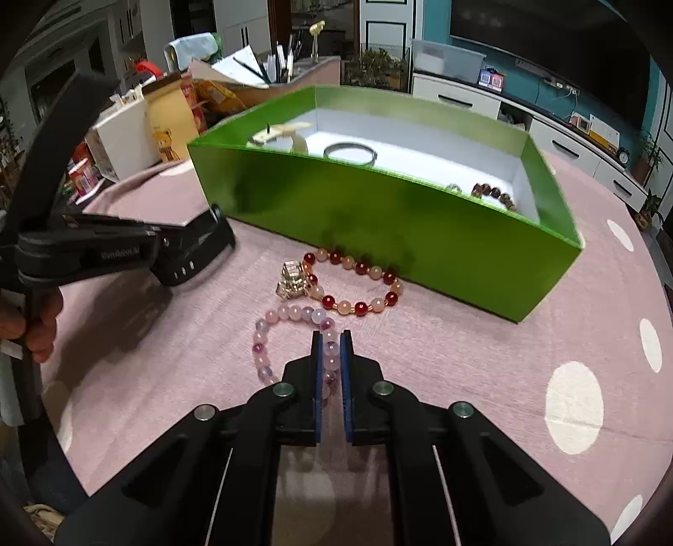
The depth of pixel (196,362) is 133 millimetres.
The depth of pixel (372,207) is 134 millimetres.
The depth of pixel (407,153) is 278 millimetres.
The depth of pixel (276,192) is 161 millimetres.
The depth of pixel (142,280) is 172 millimetres.
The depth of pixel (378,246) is 154 millimetres.
